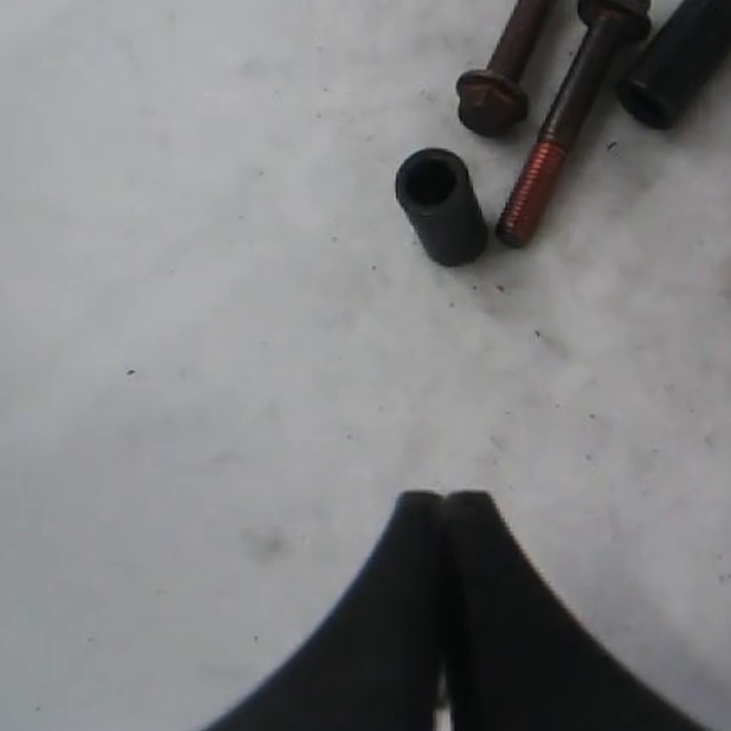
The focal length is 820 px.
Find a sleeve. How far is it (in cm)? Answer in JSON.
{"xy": [442, 204], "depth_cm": 18.9}
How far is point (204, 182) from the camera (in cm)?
24.4
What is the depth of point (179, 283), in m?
0.24
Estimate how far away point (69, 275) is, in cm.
24.6
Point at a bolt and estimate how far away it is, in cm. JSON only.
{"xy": [573, 101], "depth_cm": 21.6}
